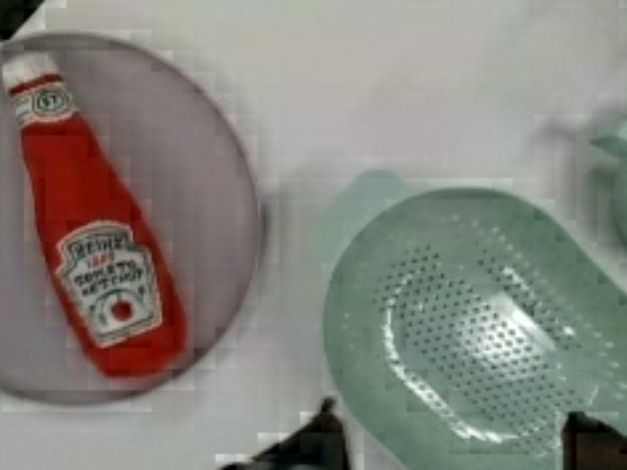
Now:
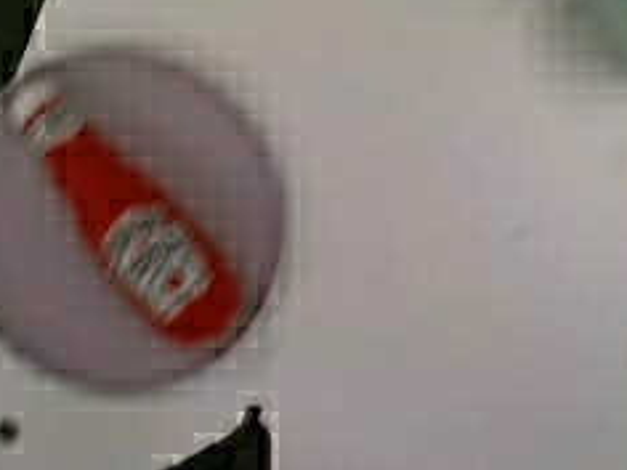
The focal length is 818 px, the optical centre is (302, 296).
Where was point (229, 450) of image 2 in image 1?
on the gripper
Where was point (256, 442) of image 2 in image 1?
on the gripper
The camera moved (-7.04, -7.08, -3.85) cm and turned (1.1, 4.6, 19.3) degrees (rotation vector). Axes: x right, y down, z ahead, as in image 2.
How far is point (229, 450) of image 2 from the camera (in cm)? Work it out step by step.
Same point in image 1: it moves with the camera, so can't triangulate
Estimated depth ≈ 13.8 cm
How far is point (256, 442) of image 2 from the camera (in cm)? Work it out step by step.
Same point in image 1: it moves with the camera, so can't triangulate
Estimated depth ≈ 14.3 cm
